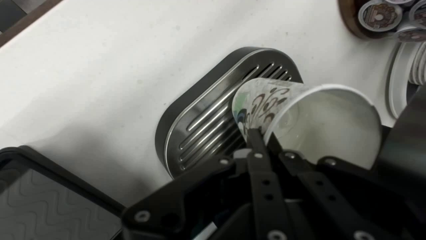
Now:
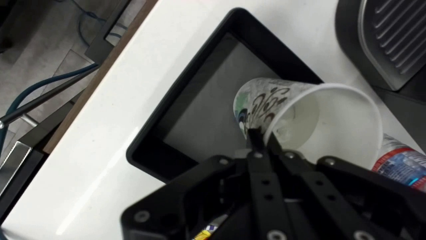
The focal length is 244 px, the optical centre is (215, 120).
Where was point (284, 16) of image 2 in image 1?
[101, 134]
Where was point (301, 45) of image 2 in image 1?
[121, 160]
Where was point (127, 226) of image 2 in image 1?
on the gripper
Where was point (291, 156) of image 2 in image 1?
on the gripper
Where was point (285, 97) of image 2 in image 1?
moved
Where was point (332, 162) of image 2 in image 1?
on the gripper
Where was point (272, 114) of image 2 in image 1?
moved
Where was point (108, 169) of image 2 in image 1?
out of view
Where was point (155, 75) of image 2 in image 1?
out of view
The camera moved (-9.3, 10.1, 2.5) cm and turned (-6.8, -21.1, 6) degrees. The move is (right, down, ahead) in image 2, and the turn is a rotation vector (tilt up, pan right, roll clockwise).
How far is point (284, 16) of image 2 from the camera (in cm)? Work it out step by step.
Match in image 1: (101, 134)
Lens distortion: small
With the camera's turn undone = (101, 134) rotated by (6.8, 21.1, -6) degrees = (199, 111)
Shift in y = 111 - 16 = 95 px
Pixels from centre = 111 - 120 = -9 px
Depth = (focal length · move down - pixels from centre · move ahead) / shift = (244 · 10.1 - (-9) · 2.5) / 95 = (2464.4 - (-22.5)) / 95 = 2486.9 / 95 = 26.2 cm
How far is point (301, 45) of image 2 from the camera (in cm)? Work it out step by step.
Match in image 1: (121, 160)
Lens distortion: small
With the camera's turn undone = (121, 160) rotated by (6.8, 21.1, -6) degrees = (218, 133)
Shift in y = 133 - 45 = 88 px
Pixels from centre = 133 - 120 = 13 px
Depth = (focal length · move down - pixels from centre · move ahead) / shift = (244 · 10.1 - 13 · 2.5) / 88 = (2464.4 - 32.5) / 88 = 2431.9 / 88 = 27.6 cm
